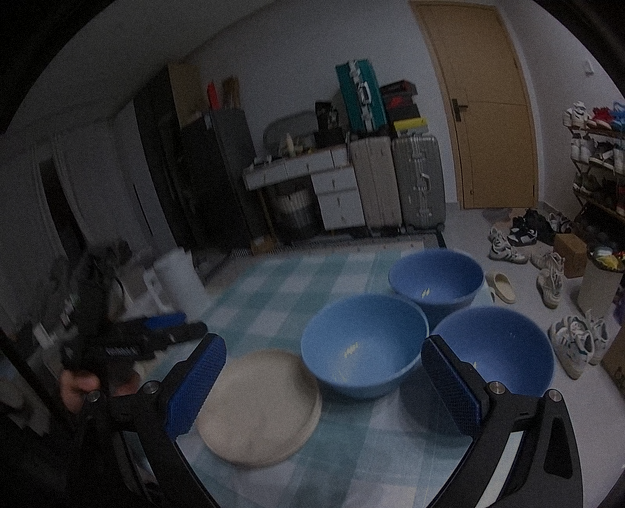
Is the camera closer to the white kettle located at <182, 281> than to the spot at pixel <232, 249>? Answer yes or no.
yes
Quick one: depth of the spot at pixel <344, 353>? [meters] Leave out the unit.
0.41
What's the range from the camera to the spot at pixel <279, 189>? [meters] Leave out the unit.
2.44
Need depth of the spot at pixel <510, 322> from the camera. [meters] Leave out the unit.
0.28
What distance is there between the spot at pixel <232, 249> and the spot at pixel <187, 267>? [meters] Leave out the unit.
2.12
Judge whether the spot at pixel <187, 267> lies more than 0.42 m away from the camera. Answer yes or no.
yes
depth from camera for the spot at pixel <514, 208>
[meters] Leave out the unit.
2.02
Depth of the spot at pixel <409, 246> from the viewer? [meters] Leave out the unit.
1.77
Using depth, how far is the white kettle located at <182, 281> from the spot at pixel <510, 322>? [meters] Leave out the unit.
0.87
